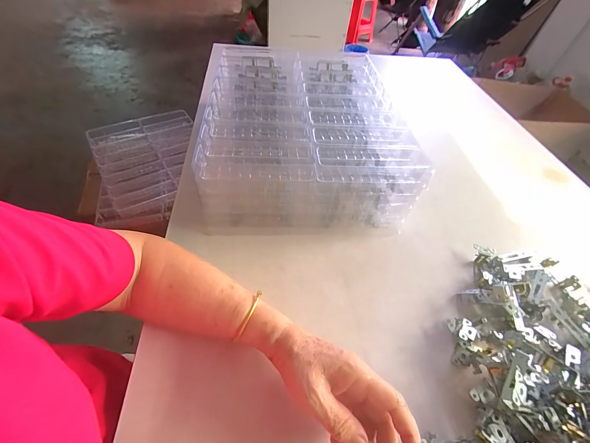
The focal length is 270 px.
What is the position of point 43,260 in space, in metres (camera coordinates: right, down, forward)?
(-0.205, 0.032, 0.221)

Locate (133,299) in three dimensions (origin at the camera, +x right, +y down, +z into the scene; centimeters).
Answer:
(-19.3, 9.3, 32.4)

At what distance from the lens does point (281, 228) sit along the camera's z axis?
1.567 feet

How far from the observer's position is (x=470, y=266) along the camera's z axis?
18.04 inches

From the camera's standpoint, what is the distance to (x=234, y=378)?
0.324 metres

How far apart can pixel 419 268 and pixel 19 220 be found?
1.620ft

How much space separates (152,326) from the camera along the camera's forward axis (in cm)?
33.3

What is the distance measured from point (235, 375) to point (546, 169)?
813 mm

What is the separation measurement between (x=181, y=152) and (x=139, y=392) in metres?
0.772

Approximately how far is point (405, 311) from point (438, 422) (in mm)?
129

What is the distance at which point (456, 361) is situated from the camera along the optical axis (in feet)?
1.181

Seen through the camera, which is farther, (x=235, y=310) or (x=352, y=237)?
(x=352, y=237)

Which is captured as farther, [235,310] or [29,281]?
[235,310]

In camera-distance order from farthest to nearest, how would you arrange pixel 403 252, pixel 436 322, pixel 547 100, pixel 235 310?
pixel 547 100 → pixel 403 252 → pixel 436 322 → pixel 235 310

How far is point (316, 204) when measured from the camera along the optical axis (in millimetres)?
433

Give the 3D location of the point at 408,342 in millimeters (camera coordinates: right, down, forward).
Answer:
(154, 164, 368)

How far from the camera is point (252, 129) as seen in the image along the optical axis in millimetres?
469

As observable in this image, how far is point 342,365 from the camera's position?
0.842ft

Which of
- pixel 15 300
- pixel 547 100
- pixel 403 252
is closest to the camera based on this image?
pixel 15 300

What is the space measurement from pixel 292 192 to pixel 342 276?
15.1 centimetres

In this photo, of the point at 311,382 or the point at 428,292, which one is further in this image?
the point at 428,292

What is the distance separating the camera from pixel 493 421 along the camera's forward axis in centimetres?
30.1

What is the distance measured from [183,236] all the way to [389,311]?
1.114 ft
